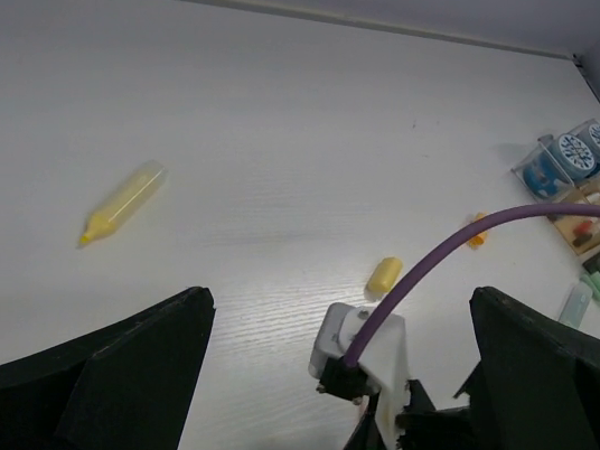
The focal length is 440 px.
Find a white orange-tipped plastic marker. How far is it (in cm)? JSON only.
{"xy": [144, 181], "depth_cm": 40.3}
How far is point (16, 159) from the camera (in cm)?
37.7
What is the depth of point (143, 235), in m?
0.387
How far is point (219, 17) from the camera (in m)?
0.555
